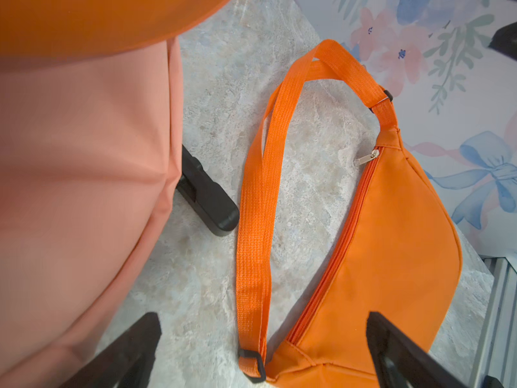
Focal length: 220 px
What's the approach-axis offset to the orange webbing strap at (338, 66) from the fingertips?
~27.7 cm
Work out how far left or right the orange webbing strap at (338, 66) is from the claw.
10.2 cm right
